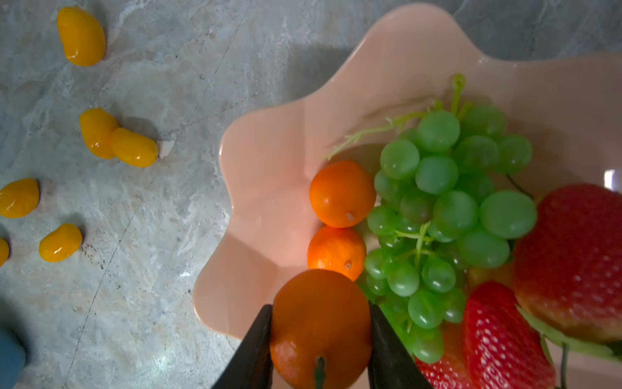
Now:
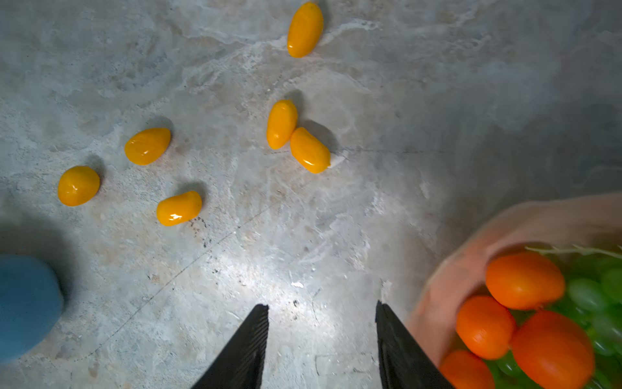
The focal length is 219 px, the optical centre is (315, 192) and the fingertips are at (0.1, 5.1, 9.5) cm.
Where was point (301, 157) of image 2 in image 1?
[125, 157]
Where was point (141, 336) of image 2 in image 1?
[89, 361]
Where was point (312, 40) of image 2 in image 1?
[91, 42]
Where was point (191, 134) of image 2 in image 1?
[52, 173]
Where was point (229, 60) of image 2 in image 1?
[50, 94]
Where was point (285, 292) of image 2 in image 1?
[178, 285]
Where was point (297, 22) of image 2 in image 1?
[62, 32]
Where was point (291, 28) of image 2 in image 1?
[62, 39]
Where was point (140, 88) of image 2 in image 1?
[1, 151]
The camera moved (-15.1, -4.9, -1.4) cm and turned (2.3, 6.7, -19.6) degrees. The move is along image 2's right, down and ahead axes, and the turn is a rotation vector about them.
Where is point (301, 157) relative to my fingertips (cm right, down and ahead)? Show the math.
Same point in image 1: (125, 157)
Lens distortion: small
Without the rotation = (125, 157) rotated by (-2.3, -6.7, 19.6) degrees = (103, 90)
Parallax in x = 103 - 301 = -198 px
Pixels from centre = 103 - 315 = -212 px
Depth = (focal length * move right - pixels from centre * move ahead) / parallax = (219 * (-15.1) - (-212) * (-1.4)) / (-198) = (-3306.9 - 296.8) / (-198) = -3603.7 / (-198) = 18.2 cm
Right of the camera ~ -1.2 cm
Down from the camera ~ -2.7 cm
From the fingertips = (right, down, depth) - fingertips = (-1.2, -2.7, 18.2) - (0.1, 5.1, 9.5) = (-1.3, -7.8, 8.7) cm
Between the fingers? no
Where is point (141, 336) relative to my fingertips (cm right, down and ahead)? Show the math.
Same point in image 1: (89, 361)
Lens distortion: small
Without the rotation = (89, 361) rotated by (-2.3, -6.7, 19.6) degrees = (-37, 296)
Parallax in x = -37 - 141 = -178 px
Pixels from centre = -37 - 315 = -352 px
Depth = (focal length * move right - pixels from centre * move ahead) / parallax = (219 * (-15.1) - (-352) * (-1.4)) / (-178) = (-3306.9 - 492.8) / (-178) = -3799.7 / (-178) = 21.3 cm
Right of the camera ~ -17.1 cm
Down from the camera ~ 13.1 cm
From the fingertips = (right, down, depth) - fingertips = (-17.1, 13.1, 21.3) - (0.1, 5.1, 9.5) = (-17.2, 8.0, 11.8) cm
Between the fingers? no
